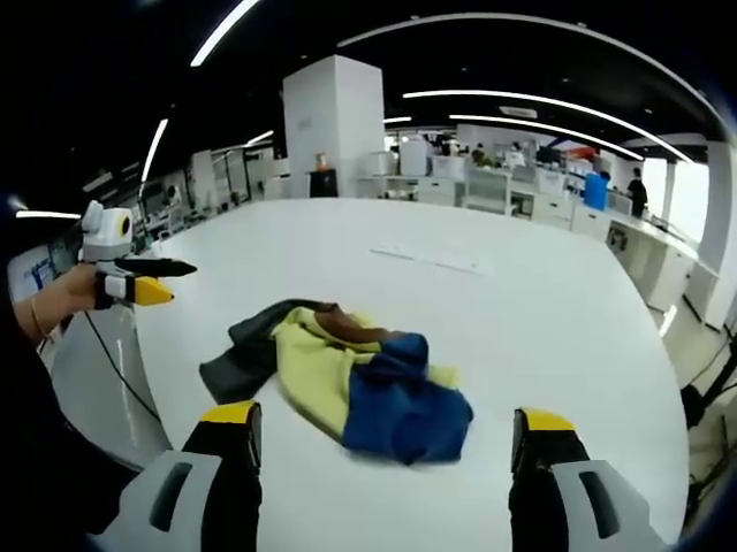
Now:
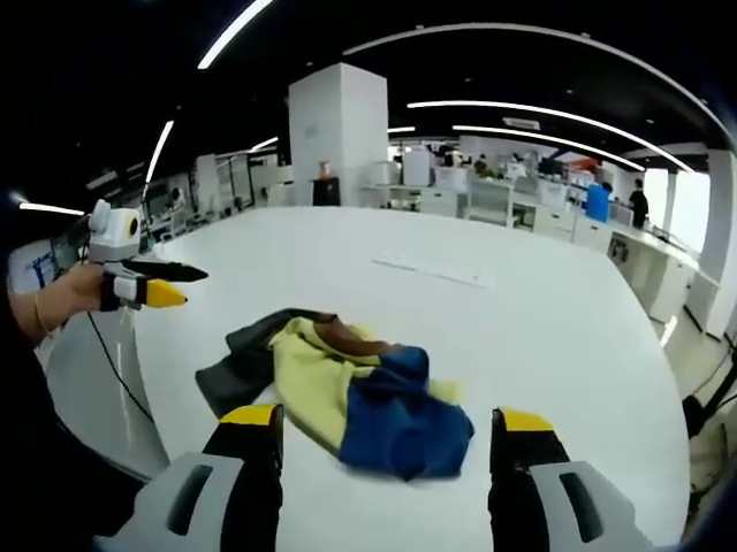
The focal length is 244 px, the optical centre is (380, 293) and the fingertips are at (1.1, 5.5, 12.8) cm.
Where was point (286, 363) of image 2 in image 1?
[288, 353]
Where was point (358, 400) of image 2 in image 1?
[360, 387]
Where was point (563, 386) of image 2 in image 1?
[561, 373]
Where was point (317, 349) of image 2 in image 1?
[318, 337]
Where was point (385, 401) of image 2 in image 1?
[385, 386]
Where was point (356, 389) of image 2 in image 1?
[358, 376]
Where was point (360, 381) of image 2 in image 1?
[361, 367]
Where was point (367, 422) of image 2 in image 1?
[369, 408]
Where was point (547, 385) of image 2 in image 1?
[545, 372]
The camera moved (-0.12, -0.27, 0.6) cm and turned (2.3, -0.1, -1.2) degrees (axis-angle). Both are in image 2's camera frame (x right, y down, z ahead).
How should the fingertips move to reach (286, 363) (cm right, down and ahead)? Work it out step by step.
Match in image 1: (288, 353)
Lens distortion: small
Corrected for the turn = (288, 353) rotated by (-2.3, 0.1, 1.2) degrees = (286, 361)
Disparity in y = 361 - 363 = -2 px, too small to triangulate
Depth by eye ≈ 26.9 cm
Right of the camera ≈ -11.3 cm
Down from the camera ≈ 8.4 cm
From the fingertips = (right, down, depth) - fingertips = (-11.3, 8.4, 26.9) - (1.1, 5.5, 12.8) = (-12.4, 2.9, 14.1) cm
Between the fingers? no
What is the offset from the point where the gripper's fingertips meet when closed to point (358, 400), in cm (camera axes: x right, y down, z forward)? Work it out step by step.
Match in image 1: (360, 387)
Lens distortion: small
Corrected for the turn = (360, 387) rotated by (-2.3, 0.1, 1.2) degrees = (358, 398)
Disparity in y = 398 - 400 = -2 px, too small to triangulate
Depth by eye ≈ 21.8 cm
Right of the camera ≈ -2.1 cm
Down from the camera ≈ 10.3 cm
From the fingertips = (right, down, depth) - fingertips = (-2.1, 10.3, 21.8) - (1.1, 5.5, 12.8) = (-3.2, 4.8, 9.0) cm
Between the fingers? no
